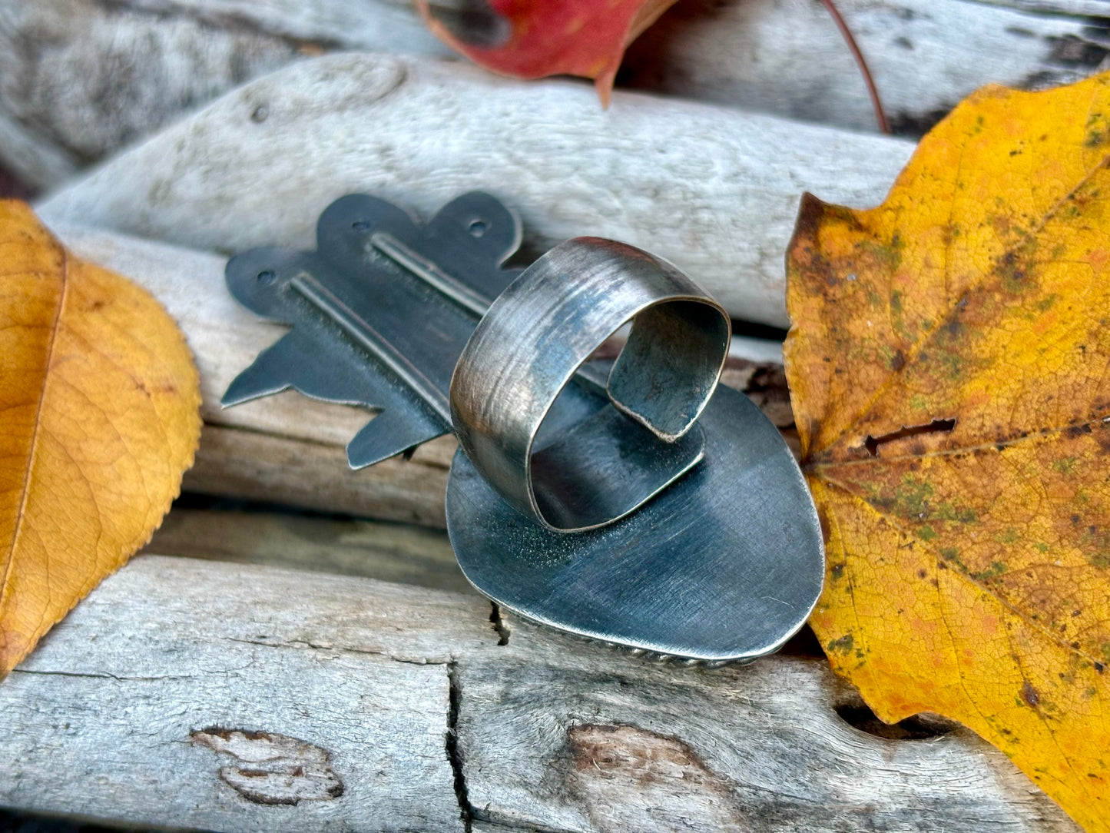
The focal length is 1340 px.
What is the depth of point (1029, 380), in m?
0.104
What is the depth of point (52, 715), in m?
0.103
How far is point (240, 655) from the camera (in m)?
0.104
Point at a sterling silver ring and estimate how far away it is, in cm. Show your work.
Pixel: (560, 353)
Edges: (511, 504), (666, 262)
Size in pixels = sqrt((666 - 511)**2 + (504 - 262)**2) = 287 px
Physical size ~ 2.1 cm
Distance = focal length * physical size / size in pixels = 1340 * 2.1 / 287 = 9.8 cm
